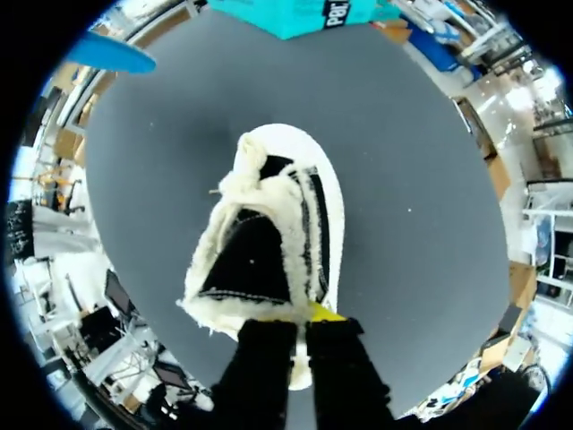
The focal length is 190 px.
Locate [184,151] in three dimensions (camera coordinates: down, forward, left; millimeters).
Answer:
(-102, 200, 151)

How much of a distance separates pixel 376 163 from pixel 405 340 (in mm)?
271

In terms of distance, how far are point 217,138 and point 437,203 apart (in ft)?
1.026

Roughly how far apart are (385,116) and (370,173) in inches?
3.70

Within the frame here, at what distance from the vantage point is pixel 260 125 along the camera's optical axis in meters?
0.202

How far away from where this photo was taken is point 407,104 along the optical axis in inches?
8.12

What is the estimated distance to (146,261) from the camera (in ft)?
0.680

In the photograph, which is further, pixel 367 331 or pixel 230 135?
pixel 367 331

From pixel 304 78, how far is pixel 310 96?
36mm

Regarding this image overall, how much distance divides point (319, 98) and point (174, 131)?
20.7 cm

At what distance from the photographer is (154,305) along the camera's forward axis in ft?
0.694

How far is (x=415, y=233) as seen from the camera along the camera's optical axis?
0.216 meters

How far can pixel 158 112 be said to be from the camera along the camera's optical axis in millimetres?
193

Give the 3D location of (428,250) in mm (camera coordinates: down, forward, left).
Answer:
(30, 218, -183)

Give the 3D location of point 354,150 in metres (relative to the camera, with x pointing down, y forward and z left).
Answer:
(-0.095, 0.207, -0.067)

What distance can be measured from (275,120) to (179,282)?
24.5 centimetres

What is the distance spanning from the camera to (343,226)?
208 mm

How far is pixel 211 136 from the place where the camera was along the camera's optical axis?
0.200m

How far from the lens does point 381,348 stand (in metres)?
0.225
